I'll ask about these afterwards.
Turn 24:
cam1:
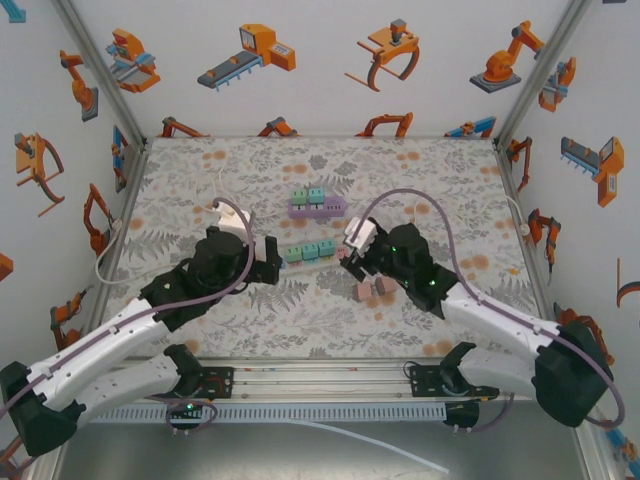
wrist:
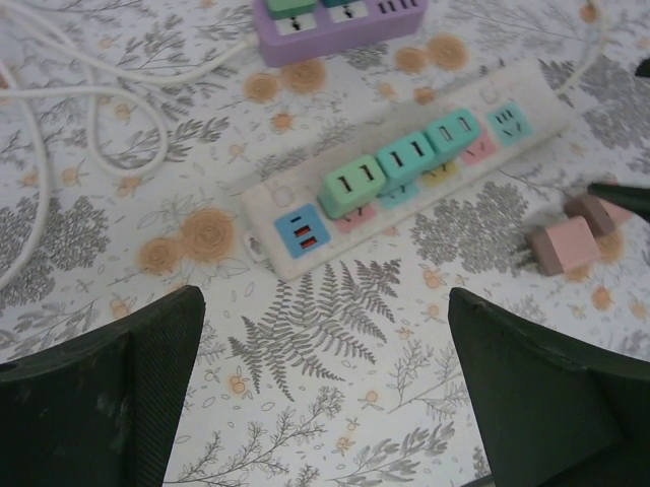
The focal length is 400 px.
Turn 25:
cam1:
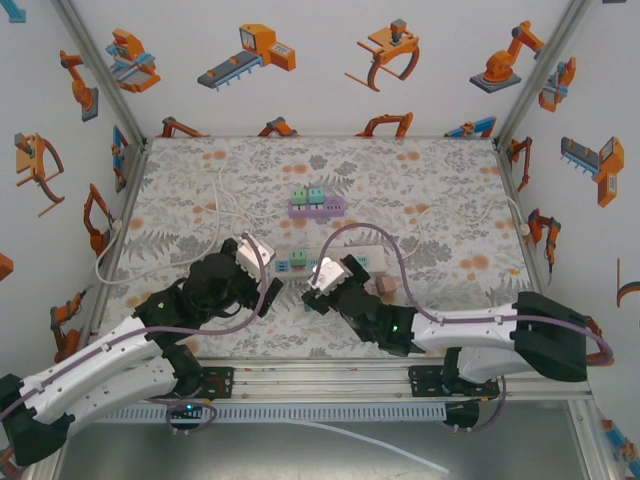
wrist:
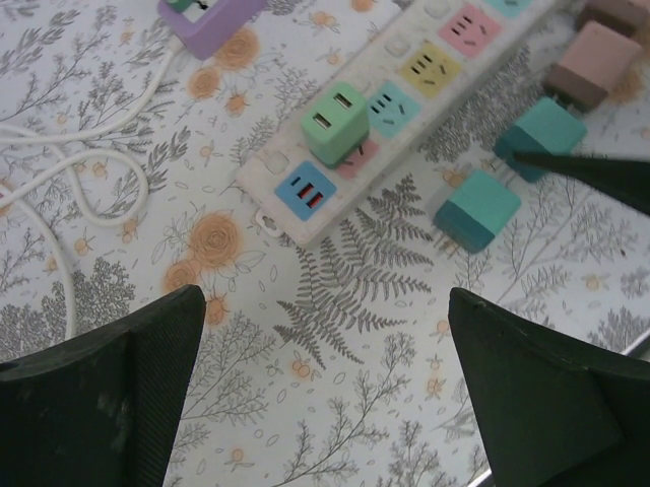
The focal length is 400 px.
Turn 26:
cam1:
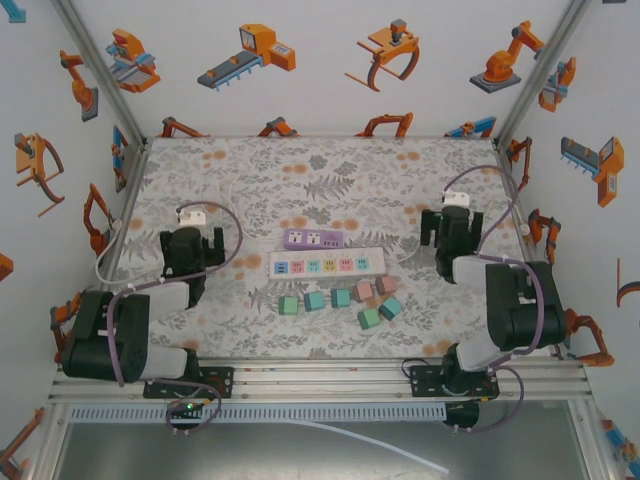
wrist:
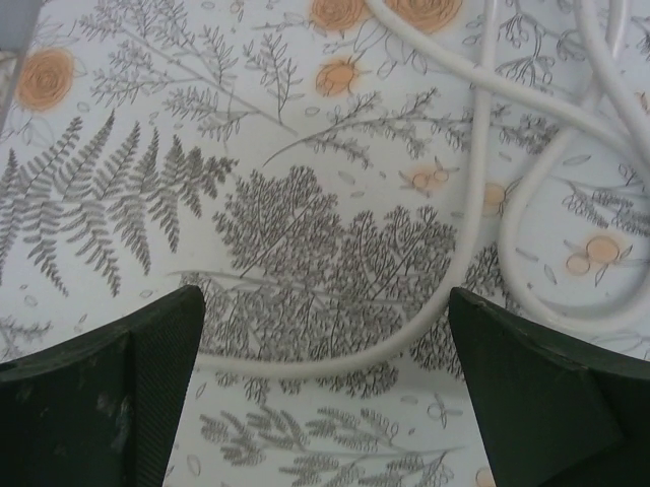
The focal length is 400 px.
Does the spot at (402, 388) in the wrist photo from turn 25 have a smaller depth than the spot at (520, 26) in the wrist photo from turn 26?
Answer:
no
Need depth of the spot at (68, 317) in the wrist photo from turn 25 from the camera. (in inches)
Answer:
about 12.2 inches
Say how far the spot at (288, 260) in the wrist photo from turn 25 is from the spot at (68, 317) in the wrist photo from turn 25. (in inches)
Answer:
about 7.1 inches
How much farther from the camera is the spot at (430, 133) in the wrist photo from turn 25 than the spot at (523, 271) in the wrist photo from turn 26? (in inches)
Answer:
5.8 inches
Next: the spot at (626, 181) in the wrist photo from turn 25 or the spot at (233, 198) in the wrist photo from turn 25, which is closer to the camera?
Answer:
the spot at (626, 181) in the wrist photo from turn 25
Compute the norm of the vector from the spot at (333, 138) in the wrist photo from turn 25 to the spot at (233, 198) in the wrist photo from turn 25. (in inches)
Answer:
about 4.7 inches
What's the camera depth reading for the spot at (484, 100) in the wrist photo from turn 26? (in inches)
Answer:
about 7.0 inches
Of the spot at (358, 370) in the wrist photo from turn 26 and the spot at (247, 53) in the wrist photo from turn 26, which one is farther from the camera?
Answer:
the spot at (247, 53) in the wrist photo from turn 26
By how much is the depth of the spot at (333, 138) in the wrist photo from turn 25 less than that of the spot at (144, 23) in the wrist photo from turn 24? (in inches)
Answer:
4.4 inches
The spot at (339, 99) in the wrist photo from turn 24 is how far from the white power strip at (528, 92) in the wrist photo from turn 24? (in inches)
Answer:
about 6.8 inches
